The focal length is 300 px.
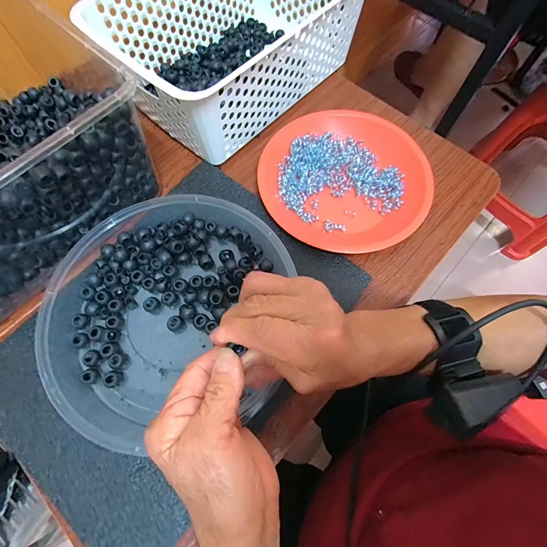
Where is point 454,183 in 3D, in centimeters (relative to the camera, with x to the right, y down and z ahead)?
(22.3, -11.1, 37.5)

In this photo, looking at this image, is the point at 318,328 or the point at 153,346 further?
the point at 153,346

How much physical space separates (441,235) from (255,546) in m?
0.34

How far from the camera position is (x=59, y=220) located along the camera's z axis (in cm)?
28.3

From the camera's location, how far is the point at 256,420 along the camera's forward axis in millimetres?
275

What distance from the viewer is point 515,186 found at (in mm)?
1110

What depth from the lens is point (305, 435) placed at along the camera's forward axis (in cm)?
67.3

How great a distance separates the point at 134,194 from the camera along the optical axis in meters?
0.34

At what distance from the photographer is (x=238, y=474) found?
6.46 inches

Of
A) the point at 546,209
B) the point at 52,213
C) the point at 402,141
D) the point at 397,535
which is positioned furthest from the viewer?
the point at 546,209

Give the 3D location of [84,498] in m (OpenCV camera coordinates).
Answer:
(-0.158, 0.188, 0.253)

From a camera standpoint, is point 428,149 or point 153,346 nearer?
point 153,346

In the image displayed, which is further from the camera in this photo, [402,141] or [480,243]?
[480,243]

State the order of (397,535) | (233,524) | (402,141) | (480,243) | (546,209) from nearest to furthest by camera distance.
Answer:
(233,524)
(397,535)
(402,141)
(480,243)
(546,209)

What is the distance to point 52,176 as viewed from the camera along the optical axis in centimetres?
24.5

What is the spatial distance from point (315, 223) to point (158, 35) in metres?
0.33

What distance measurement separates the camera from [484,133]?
1168 millimetres

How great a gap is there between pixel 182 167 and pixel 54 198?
16.3cm

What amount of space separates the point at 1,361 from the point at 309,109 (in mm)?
473

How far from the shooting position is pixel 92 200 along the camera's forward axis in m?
0.29

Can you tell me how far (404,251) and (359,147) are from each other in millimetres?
148

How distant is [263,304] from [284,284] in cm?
2.0

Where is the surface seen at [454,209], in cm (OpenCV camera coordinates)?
(21.7, -7.6, 36.5)
